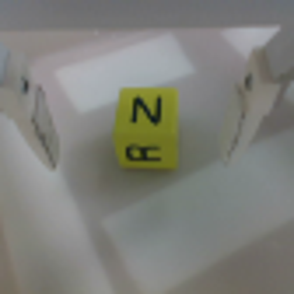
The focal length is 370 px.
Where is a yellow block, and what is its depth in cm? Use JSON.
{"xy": [145, 131], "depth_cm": 19.1}
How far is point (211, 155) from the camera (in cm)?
23.1
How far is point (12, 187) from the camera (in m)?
0.22
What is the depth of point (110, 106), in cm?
25.5
